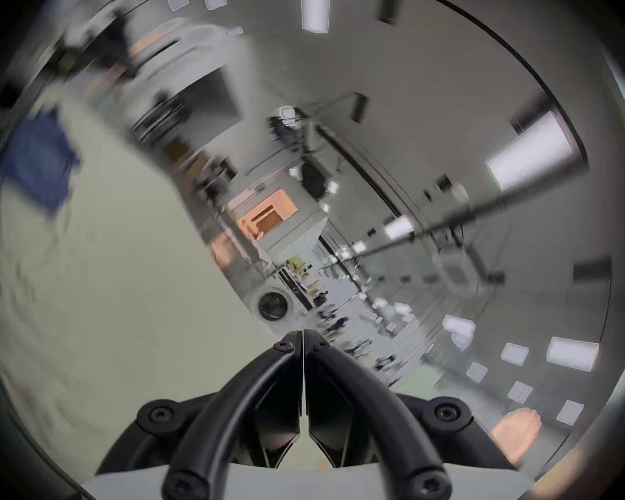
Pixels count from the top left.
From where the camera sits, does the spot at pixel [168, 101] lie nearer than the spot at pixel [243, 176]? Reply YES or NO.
YES
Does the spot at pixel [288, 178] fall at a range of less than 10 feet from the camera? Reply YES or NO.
NO
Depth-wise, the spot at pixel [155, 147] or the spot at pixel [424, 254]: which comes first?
The spot at pixel [155, 147]
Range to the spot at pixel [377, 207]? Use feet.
27.7 feet
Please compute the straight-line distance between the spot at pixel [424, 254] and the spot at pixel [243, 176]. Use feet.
24.9 feet
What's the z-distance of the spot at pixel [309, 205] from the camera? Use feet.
24.6 feet
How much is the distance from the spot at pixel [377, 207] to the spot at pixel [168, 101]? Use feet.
27.0 feet
